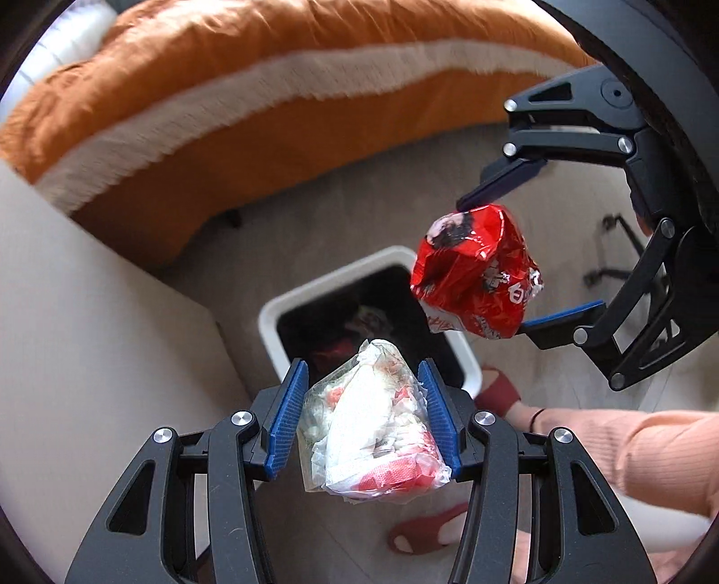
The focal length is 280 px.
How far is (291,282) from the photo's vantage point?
62.8 cm

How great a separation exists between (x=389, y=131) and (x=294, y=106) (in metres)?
0.263

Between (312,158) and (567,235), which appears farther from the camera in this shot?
(567,235)

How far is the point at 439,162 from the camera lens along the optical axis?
74.9 centimetres

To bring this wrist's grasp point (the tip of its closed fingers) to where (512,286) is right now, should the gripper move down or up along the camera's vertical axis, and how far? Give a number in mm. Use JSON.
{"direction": "up", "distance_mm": 42}

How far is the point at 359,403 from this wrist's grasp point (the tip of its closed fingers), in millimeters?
45

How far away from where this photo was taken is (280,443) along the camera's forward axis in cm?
7.3

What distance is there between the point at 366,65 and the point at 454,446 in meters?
0.456

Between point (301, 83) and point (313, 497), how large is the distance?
0.779m

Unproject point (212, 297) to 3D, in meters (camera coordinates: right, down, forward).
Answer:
(-0.360, -0.010, 0.610)

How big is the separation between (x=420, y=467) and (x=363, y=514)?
60.7 centimetres

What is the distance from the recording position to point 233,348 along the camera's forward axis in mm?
581

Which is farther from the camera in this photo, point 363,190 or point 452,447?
point 363,190

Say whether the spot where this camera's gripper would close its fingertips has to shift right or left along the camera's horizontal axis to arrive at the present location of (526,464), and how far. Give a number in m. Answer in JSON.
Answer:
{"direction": "right", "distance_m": 0.048}

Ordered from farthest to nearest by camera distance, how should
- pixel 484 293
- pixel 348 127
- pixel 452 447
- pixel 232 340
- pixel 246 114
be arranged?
1. pixel 232 340
2. pixel 348 127
3. pixel 246 114
4. pixel 484 293
5. pixel 452 447

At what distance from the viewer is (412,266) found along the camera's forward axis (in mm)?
335

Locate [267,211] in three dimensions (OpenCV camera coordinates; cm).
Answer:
(-24.5, -23.7, 67.8)

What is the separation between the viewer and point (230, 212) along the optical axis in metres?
0.611

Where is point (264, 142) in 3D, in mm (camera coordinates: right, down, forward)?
(-162, -270, 393)

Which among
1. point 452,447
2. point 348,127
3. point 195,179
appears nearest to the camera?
point 452,447

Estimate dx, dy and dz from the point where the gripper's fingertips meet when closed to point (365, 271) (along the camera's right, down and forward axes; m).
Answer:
(0.007, -0.071, 0.198)

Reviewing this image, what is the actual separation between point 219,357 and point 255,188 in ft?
1.126

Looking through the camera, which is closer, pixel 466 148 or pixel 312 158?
pixel 312 158

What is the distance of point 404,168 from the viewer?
73.4 cm

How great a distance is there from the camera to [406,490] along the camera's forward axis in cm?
6.2

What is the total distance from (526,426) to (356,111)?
685 millimetres

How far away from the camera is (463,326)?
12.7cm
